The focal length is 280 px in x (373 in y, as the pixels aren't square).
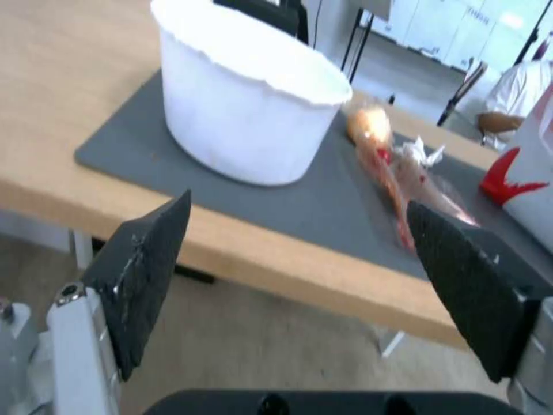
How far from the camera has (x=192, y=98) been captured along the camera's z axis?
0.887 ft

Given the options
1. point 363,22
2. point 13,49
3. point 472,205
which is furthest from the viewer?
point 363,22

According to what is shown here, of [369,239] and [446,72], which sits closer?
[369,239]

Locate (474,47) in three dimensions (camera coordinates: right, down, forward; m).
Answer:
(2.107, -1.272, 2.926)

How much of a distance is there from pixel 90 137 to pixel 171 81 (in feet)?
0.29

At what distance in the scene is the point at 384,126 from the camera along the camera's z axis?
0.47 m

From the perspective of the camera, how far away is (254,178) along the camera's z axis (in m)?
0.31

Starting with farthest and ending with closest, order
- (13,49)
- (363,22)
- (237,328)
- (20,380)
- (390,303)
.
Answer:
(363,22)
(237,328)
(13,49)
(390,303)
(20,380)

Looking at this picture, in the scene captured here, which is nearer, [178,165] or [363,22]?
[178,165]

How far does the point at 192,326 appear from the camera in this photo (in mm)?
1046

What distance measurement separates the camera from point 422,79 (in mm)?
3105

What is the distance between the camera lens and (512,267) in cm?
7.8

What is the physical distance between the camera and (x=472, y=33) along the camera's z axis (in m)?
2.86

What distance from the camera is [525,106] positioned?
184.3 cm

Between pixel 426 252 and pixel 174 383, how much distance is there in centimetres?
97.4

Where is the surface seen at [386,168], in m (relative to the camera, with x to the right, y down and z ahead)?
(0.151, -0.041, 0.381)

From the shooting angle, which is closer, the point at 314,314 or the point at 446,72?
the point at 314,314

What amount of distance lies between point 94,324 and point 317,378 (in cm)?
112.2

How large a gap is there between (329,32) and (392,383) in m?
2.64

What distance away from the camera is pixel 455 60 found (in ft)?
9.69

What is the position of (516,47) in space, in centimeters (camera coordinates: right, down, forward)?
(259.9, -129.6, 298.3)

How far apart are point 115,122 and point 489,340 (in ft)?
1.12
